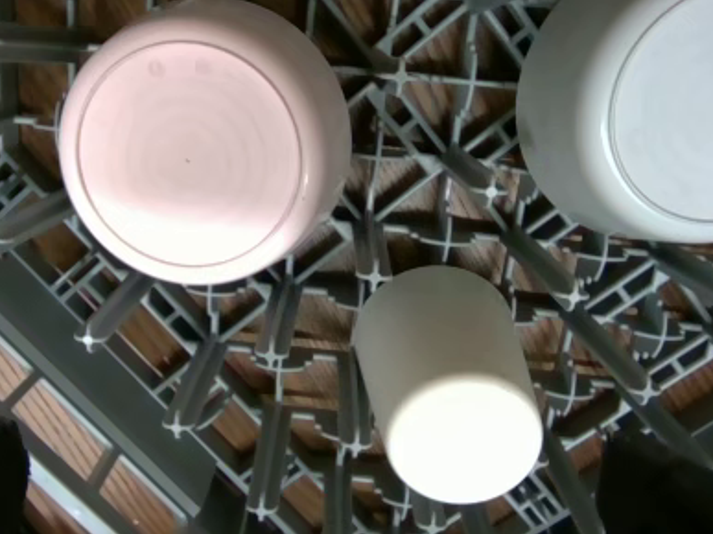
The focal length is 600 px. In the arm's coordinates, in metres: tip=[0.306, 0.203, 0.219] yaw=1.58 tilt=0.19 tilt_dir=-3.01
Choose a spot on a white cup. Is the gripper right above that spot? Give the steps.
White cup: at (443, 361)
Spot straight below the gripper: (321, 231)
Error right in the image ≈ 0.045 m
Error up in the image ≈ -0.040 m
Image right, in the arm's axes = (cos(yaw), sin(yaw)) = (cos(1.58), sin(1.58)) = (-0.009, 1.000)
Image up, in the arm's axes = (-sin(yaw), cos(yaw)) = (-1.000, -0.009)
Move = error right · image right + error up · image up = 0.045 · (-0.009, 1.000) + (-0.040) · (-1.000, -0.009) = (0.040, 0.045) m
Target = tip + move = (0.306, 0.203) + (0.040, 0.045) = (0.346, 0.248) m
Distance to move = √(0.040² + 0.045²) = 0.060 m
Lined up (within 0.02 m)? 0.060 ≥ 0.02, so no
